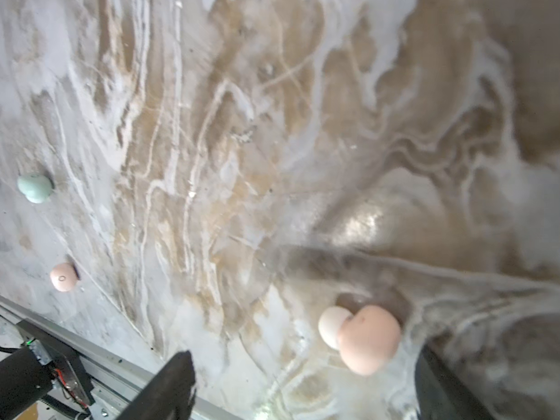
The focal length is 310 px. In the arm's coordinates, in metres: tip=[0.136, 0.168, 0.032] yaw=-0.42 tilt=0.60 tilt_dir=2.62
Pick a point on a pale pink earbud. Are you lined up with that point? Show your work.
Pale pink earbud: pixel (370, 343)
Where the gripper would land if it went straight down: (328, 328)
Error right in the image ≈ 0.016 m
Error up in the image ≈ 0.006 m (as if seen from straight overhead; perspective puts the point's pixel below the landing spot)
Image right, in the arm's axes = (cos(yaw), sin(yaw)) = (cos(-0.42), sin(-0.42)) = (0.913, -0.408)
Image up, in the arm's axes = (-sin(yaw), cos(yaw)) = (0.408, 0.913)
Move = error right × image right + error up × image up = 0.016 × (0.913, -0.408) + 0.006 × (0.408, 0.913) = (0.017, -0.001) m
New position = tip + move = (0.136, 0.168) + (0.017, -0.001) = (0.153, 0.167) m
Length of the move = √(0.017² + (-0.001)²) = 0.017 m
Lined up (within 0.02 m)? 0.017 < 0.02, so yes
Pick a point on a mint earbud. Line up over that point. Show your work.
Mint earbud: pixel (34, 189)
Where the gripper would land if it went straight down: (328, 328)
Error right in the image ≈ -0.212 m
Error up in the image ≈ 0.005 m
Image right, in the arm's axes = (cos(yaw), sin(yaw)) = (cos(-0.42), sin(-0.42)) = (0.913, -0.408)
Image up, in the arm's axes = (-sin(yaw), cos(yaw)) = (0.408, 0.913)
Move = error right × image right + error up × image up = -0.212 × (0.913, -0.408) + 0.005 × (0.408, 0.913) = (-0.192, 0.091) m
New position = tip + move = (0.136, 0.168) + (-0.192, 0.091) = (-0.056, 0.259) m
Length of the move = √((-0.192)² + 0.091²) = 0.212 m
Lined up before moving (within 0.02 m)? 0.212 ≥ 0.02, so no
